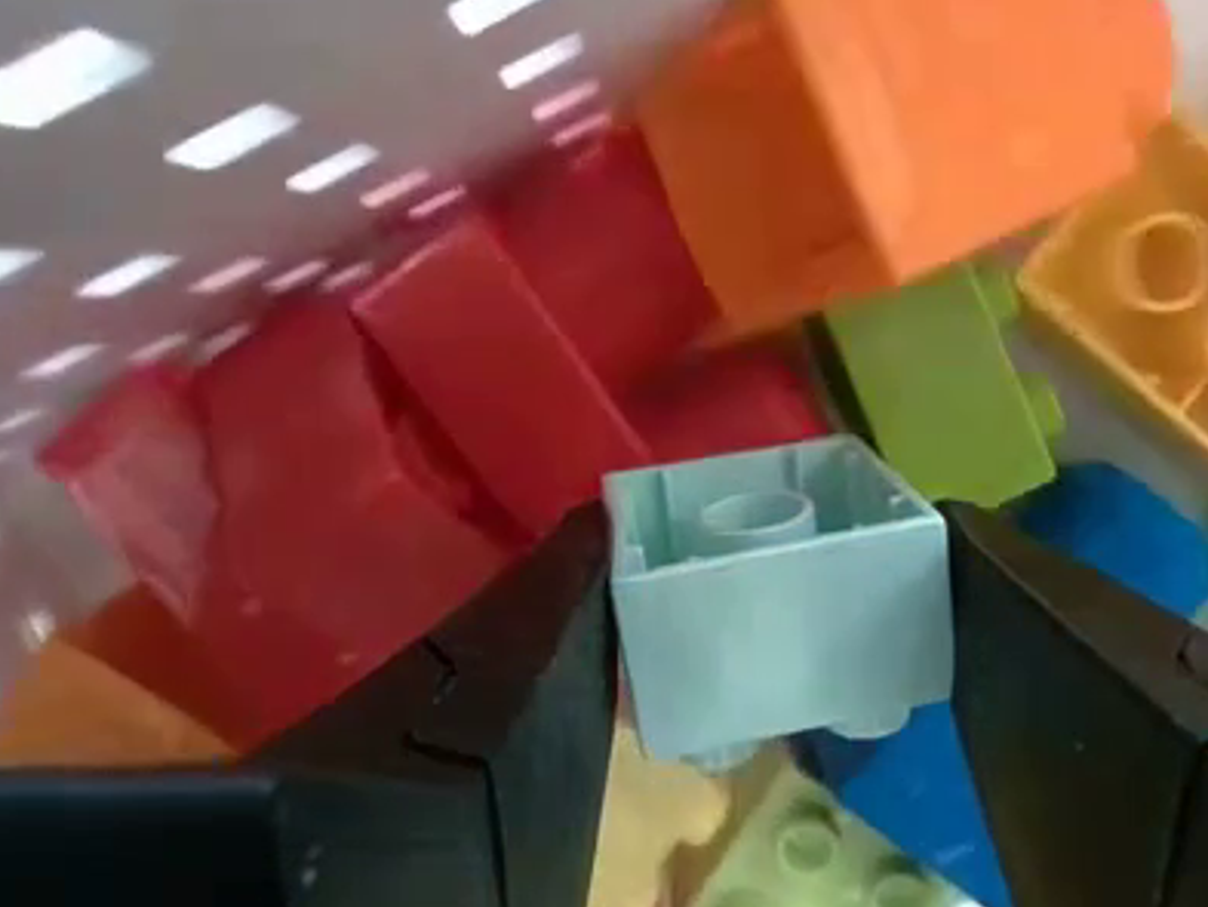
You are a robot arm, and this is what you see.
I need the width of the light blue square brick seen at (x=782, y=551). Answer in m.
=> Around 0.031 m, I'd say.
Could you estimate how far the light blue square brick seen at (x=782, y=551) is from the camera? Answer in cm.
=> 9.2 cm, roughly.
